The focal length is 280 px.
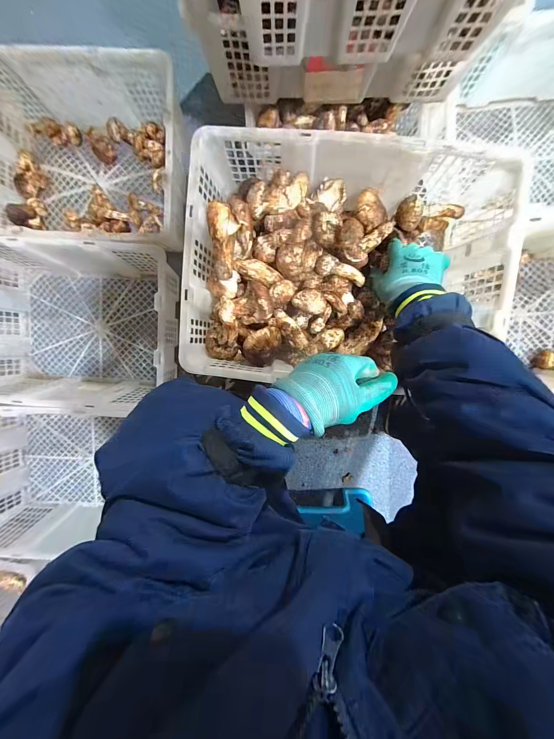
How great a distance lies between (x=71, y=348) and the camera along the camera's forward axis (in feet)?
2.46

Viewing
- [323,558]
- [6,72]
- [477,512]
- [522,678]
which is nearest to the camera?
[522,678]

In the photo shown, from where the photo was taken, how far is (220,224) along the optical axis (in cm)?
42.0

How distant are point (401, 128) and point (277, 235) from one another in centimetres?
44.4

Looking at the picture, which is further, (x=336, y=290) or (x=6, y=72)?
(x=6, y=72)

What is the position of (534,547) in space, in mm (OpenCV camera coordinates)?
(170, 117, 188)

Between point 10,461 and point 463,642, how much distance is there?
39.48 inches

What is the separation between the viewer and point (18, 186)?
697 millimetres

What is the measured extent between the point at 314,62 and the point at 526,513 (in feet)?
2.10

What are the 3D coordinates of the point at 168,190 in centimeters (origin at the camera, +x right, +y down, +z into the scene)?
(-21.7, -35.8, 56.9)

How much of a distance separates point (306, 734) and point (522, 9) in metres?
0.75

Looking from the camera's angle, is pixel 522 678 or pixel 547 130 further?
pixel 547 130

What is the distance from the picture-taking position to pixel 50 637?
0.612 ft

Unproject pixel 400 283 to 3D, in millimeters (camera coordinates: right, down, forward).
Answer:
(182, -127, 420)

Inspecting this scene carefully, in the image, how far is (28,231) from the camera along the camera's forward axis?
59.0 centimetres

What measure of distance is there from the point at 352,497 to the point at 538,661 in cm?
65.4

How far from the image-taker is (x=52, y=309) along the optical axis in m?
0.74

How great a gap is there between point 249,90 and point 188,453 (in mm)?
624

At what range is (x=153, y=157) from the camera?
2.154 ft

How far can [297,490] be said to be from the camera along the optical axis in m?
0.78

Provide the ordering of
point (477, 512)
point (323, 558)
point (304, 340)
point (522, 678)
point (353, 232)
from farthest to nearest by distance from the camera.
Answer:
point (304, 340)
point (353, 232)
point (477, 512)
point (323, 558)
point (522, 678)

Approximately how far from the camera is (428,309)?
0.36 meters

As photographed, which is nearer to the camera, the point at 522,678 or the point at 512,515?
the point at 522,678
